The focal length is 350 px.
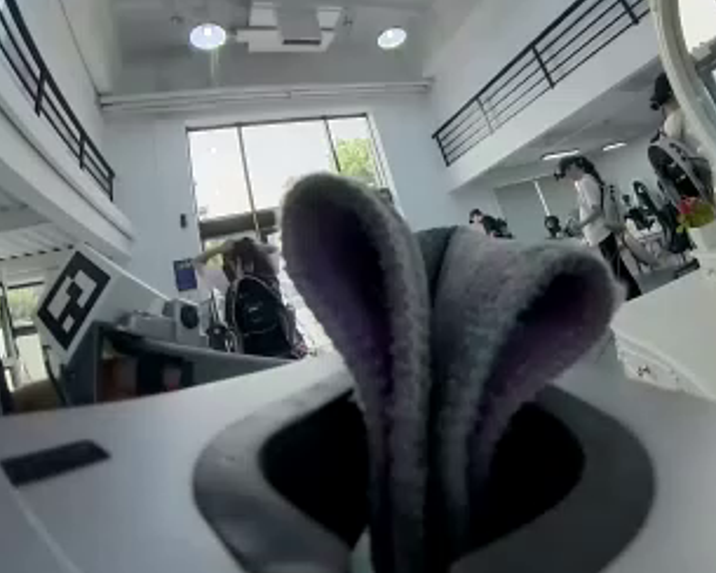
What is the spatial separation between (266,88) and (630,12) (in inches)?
214.09

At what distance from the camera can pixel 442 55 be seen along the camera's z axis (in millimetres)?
5521

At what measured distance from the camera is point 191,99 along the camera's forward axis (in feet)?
16.39

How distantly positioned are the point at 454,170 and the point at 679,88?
19.362 feet

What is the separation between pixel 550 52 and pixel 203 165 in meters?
5.61

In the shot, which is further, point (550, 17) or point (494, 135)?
point (494, 135)

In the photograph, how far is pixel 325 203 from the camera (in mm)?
68

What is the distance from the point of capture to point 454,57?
5.27 metres

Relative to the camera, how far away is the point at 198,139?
536.2cm

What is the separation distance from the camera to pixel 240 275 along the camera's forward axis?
1.86 meters

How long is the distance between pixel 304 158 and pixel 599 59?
489.2 centimetres

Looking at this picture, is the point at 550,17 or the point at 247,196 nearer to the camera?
the point at 550,17

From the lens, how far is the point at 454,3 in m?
4.51

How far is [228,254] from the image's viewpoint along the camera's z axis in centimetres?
205.2

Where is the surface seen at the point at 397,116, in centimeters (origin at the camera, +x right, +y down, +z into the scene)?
(68.1, -315.2, 609.3)

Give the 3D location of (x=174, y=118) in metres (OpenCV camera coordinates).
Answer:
(-3.075, -2.483, 5.148)

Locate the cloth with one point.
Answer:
(419,348)

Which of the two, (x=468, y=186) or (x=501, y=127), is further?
(x=468, y=186)
